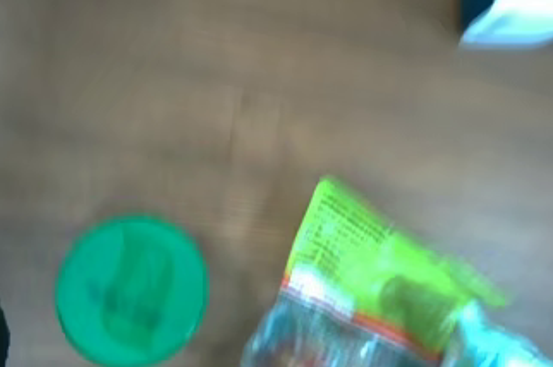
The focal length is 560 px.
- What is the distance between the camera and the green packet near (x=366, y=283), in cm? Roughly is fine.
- 35 cm
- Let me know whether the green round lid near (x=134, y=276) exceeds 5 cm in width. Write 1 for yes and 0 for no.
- 1
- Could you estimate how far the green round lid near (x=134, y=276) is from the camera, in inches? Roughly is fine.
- 10 in
